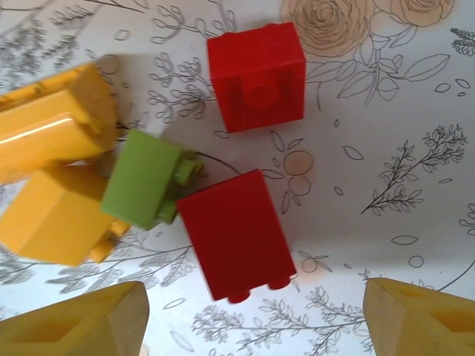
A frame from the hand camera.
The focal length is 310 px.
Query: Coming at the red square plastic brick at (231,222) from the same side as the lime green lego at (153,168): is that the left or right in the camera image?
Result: Left
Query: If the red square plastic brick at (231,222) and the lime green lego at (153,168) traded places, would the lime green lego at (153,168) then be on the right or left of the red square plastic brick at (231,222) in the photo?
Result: Right
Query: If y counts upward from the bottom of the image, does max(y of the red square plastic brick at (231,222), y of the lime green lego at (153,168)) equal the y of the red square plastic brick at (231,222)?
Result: No
